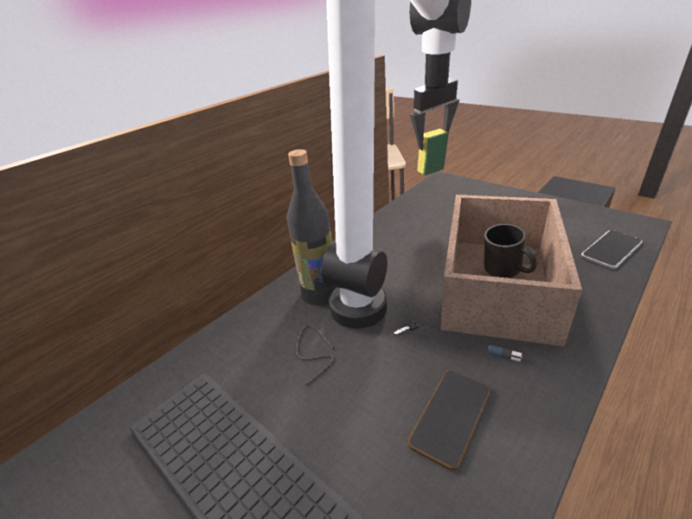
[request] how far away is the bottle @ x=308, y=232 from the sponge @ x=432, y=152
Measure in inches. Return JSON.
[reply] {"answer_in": 15.7}
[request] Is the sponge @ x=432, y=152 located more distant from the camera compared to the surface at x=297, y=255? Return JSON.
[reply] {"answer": true}
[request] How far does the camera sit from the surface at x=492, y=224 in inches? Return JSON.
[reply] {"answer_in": 34.8}
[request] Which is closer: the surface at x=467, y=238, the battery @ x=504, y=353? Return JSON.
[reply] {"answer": "battery @ x=504, y=353"}
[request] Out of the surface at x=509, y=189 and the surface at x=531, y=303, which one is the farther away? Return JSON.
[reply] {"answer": "surface at x=509, y=189"}
